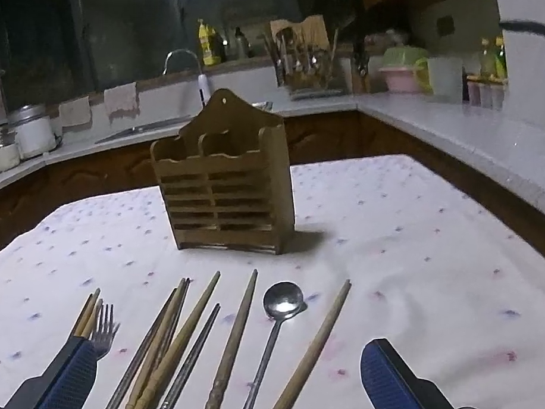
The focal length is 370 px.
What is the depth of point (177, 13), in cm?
183.6
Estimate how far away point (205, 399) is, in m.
0.231
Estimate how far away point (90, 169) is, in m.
1.548
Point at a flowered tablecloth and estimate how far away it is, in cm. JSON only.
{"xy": [427, 308], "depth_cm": 26.2}
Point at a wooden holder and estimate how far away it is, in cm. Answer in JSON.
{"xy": [228, 189], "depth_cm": 39.8}
